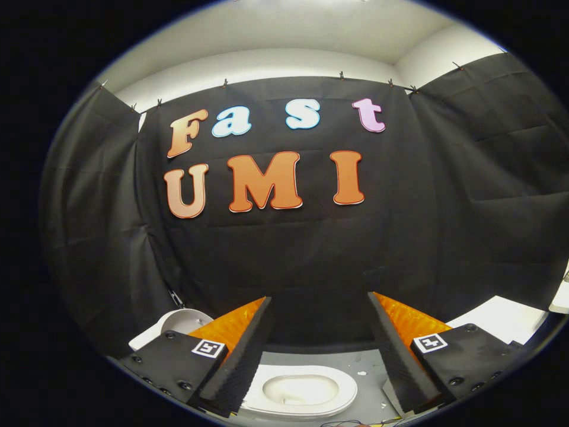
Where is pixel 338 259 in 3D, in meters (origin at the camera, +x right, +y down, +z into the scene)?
(0.283, 0.281, 0.976)

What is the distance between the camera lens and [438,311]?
825mm

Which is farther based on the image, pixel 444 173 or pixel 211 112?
pixel 211 112

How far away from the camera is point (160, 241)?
3.538 feet

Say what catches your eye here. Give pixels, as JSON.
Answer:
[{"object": "white ledge", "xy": [567, 293]}, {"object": "grey floor", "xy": [370, 370]}, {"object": "white oval toilet", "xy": [301, 392]}, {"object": "white flat board", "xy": [501, 318]}]

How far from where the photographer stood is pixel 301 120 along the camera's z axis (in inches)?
40.49

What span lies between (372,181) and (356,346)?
4.092ft

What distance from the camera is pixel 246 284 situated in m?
1.030

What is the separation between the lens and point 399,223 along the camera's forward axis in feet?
3.140

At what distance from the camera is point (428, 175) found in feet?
3.005

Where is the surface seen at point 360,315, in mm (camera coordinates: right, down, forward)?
(434, 708, 954)

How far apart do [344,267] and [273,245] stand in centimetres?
40.2

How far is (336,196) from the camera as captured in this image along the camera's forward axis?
997mm

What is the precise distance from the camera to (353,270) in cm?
96.7

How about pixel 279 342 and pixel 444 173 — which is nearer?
pixel 444 173

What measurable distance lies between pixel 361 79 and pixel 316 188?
1.095 metres

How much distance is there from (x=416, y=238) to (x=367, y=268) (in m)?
0.362
